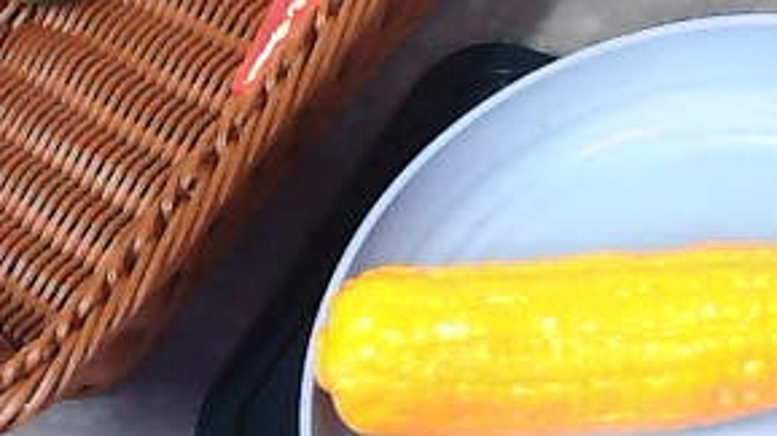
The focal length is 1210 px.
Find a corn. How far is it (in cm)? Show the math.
Pixel: (498, 353)
Opposite edges: (606, 254), (619, 431)
Size in pixels = sqrt((619 - 606)^2 + (431 - 254)^2) = 177 px
Physical size ≈ 4.2 cm
Distance = focal length * physical size / size in pixels = 1210 * 4.2 / 177 = 28.7 cm
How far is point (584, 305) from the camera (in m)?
0.28
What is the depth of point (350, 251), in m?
0.33
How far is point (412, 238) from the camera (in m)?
0.33
